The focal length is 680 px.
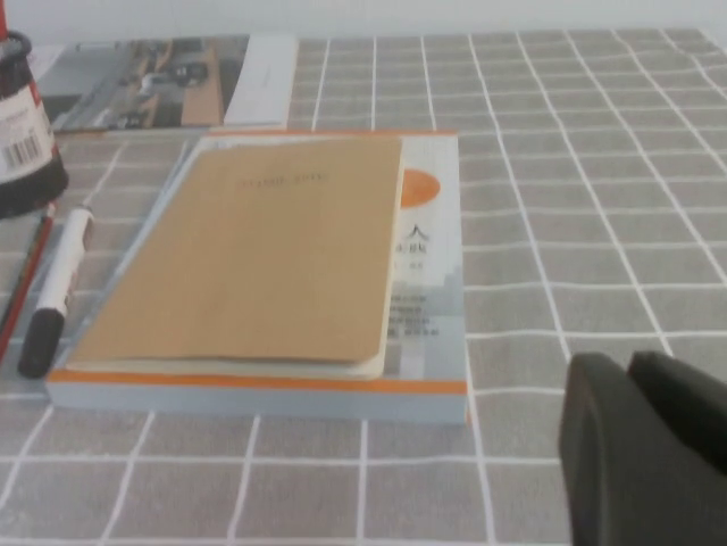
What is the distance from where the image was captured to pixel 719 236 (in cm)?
40.1

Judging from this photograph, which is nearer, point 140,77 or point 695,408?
point 695,408

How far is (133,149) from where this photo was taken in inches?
20.63

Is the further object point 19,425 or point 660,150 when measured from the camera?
point 660,150

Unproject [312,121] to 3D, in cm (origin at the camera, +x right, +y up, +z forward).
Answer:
(-3.3, 12.8, 55.0)

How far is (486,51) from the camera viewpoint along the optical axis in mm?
662

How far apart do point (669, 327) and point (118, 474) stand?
26.4 cm

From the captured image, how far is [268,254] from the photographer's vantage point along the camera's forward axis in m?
0.357

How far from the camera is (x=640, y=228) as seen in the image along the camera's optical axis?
41.0 centimetres

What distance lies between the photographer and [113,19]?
71.8 cm

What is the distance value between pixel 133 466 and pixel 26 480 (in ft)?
0.140

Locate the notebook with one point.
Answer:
[262, 249]

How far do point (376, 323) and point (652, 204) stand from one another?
8.83 inches

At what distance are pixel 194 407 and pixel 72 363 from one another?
0.189 ft

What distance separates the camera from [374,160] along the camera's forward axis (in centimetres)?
43.1

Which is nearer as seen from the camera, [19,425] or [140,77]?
[19,425]

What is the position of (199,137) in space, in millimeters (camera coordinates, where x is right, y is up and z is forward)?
(-120, 111, 532)

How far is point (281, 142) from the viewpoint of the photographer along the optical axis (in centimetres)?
46.3
